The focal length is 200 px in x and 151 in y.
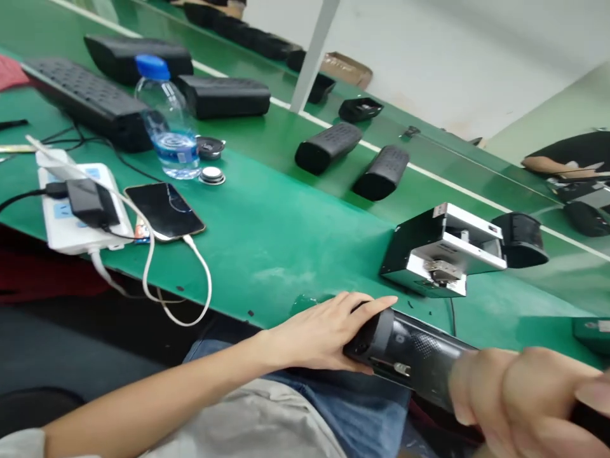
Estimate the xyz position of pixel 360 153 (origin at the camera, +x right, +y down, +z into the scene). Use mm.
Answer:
(197, -349, 697)

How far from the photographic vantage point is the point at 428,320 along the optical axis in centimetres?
38.9

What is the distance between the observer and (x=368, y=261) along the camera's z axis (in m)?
0.429

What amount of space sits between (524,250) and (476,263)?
0.265 meters

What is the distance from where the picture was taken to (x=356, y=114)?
2.755ft

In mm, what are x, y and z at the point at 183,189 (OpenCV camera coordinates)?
(-242, -105, 401)

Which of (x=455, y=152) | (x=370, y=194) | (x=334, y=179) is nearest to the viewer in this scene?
(x=370, y=194)

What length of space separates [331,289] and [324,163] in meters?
0.382

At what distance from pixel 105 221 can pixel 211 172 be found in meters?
0.208

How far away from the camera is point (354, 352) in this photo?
10.14 inches

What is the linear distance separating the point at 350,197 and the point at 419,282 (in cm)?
31.5

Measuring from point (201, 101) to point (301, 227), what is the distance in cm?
49.1

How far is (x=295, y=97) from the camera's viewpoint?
2.171 ft

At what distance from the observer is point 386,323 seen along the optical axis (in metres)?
0.258

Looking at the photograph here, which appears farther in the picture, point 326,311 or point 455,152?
point 455,152

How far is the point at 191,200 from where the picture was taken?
39.1 centimetres

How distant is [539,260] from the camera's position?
0.503 meters

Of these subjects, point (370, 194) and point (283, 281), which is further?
point (370, 194)

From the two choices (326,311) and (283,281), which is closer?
(326,311)

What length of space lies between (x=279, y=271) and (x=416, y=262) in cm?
24.8

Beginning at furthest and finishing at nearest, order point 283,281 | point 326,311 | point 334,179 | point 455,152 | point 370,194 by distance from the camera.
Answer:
1. point 455,152
2. point 334,179
3. point 370,194
4. point 283,281
5. point 326,311

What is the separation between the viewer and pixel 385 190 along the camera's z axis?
0.491 meters

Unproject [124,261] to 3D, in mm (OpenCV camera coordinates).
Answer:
(-267, 64, 297)
